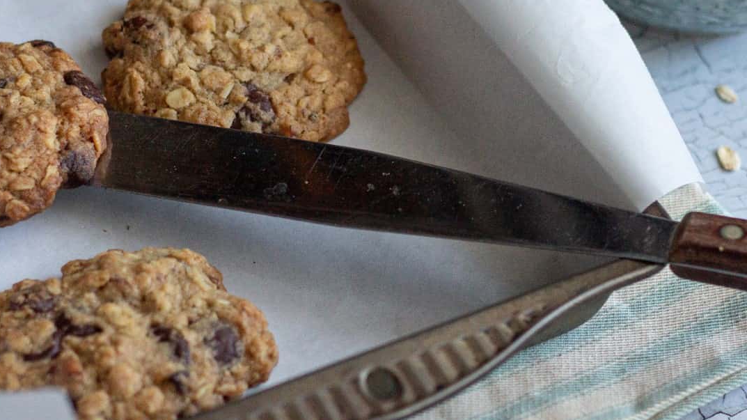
**How far is the chocolate chip cookie at (130, 339) located from the metal blade at (361, 191)? Use inches. Just the number.**
3.0

